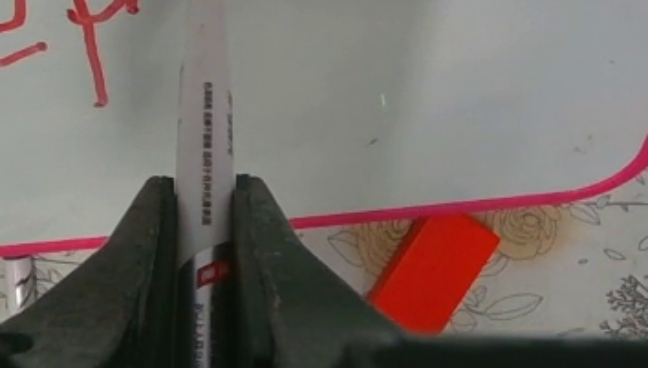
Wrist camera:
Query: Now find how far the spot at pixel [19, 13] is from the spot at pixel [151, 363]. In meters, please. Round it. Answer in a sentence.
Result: The estimated distance from the spot at pixel [19, 13] to the spot at pixel [151, 363] is 0.13 meters.
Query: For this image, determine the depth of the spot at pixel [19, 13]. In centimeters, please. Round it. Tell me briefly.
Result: The spot at pixel [19, 13] sits 18 centimeters from the camera.
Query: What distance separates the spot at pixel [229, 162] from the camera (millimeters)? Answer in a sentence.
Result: The spot at pixel [229, 162] is at a depth of 137 millimeters.
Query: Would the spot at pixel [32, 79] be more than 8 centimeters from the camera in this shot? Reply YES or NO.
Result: YES
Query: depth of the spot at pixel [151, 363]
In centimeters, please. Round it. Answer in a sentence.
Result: The spot at pixel [151, 363] has a depth from the camera of 8 centimeters.
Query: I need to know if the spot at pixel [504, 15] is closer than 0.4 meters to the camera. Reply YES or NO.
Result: YES
